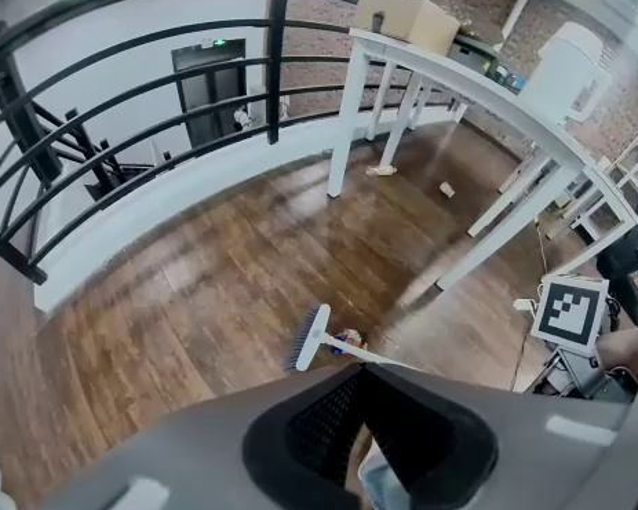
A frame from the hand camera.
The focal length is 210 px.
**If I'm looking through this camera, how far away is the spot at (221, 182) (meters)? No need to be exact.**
1.06 meters

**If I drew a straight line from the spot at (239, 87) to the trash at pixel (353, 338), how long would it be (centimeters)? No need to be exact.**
700 centimeters

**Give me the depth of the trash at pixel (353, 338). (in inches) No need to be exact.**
28 inches

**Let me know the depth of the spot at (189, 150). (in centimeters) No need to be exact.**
90 centimeters

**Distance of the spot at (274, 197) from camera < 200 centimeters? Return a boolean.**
true

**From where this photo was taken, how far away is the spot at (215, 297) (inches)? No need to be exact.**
30 inches

